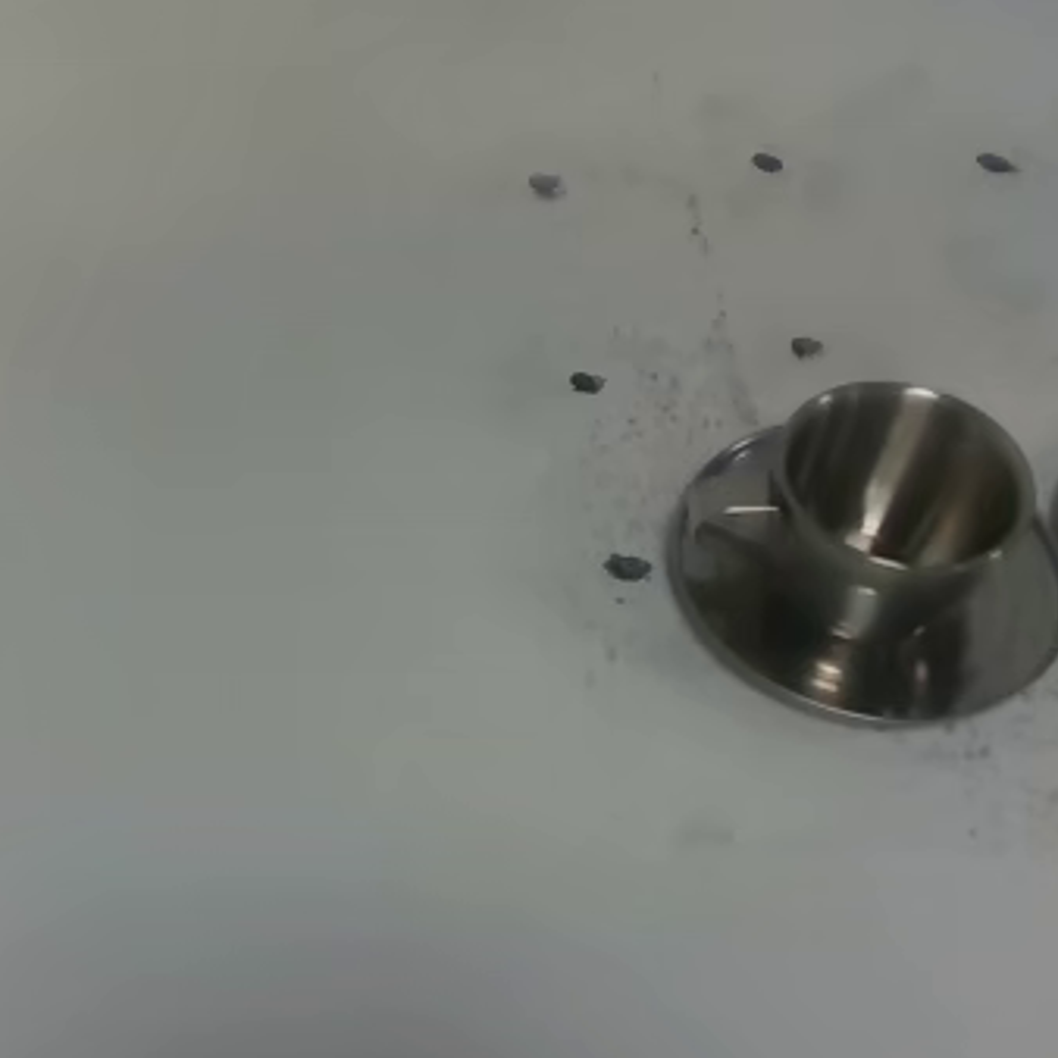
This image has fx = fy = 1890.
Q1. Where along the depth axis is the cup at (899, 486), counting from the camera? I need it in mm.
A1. approx. 450 mm

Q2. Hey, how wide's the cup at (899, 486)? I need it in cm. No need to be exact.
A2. approx. 6 cm

